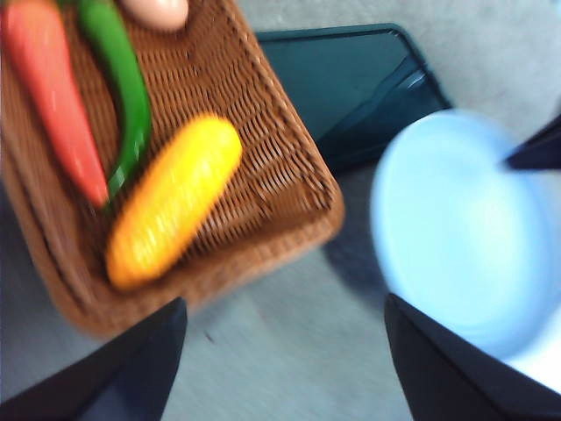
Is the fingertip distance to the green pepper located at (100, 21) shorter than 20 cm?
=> No.
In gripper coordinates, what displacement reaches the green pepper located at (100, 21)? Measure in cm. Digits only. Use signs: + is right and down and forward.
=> (-13.9, -9.9, 22.1)
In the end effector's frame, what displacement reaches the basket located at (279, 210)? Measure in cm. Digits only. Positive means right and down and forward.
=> (-0.8, 4.2, 19.9)
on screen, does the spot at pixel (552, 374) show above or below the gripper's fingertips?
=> Below.
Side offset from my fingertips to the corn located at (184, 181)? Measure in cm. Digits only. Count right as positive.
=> -6.8
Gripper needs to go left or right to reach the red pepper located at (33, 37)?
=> left
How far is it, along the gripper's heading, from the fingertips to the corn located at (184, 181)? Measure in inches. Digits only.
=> 5.7
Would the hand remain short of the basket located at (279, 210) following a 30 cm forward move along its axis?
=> No.
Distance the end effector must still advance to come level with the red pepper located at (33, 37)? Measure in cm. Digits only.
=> 17.6
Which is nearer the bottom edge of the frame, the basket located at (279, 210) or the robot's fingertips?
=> The robot's fingertips.
